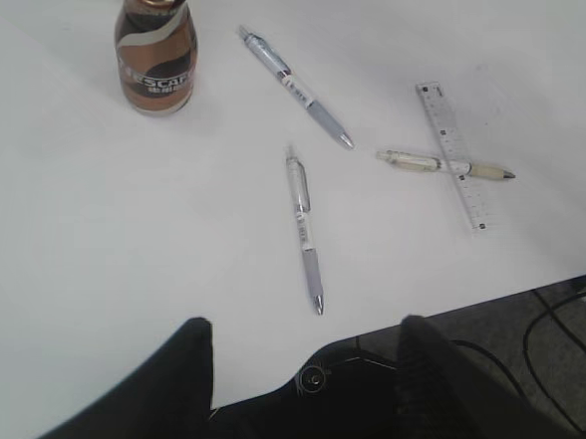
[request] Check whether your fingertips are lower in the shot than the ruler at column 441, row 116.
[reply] Yes.
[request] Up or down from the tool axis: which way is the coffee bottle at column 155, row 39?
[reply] up
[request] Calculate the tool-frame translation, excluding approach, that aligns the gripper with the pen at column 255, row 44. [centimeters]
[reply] left: 4.3, up: 6.4
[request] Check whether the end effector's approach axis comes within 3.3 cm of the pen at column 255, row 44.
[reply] No.
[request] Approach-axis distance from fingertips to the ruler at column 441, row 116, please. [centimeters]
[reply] 39.5
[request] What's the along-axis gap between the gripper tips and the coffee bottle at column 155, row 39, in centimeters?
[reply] 23.4
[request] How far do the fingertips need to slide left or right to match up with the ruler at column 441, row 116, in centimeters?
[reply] right: 13.8
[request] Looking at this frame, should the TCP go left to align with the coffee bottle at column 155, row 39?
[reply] Yes.
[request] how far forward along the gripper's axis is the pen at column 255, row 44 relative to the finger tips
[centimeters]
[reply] 37.1
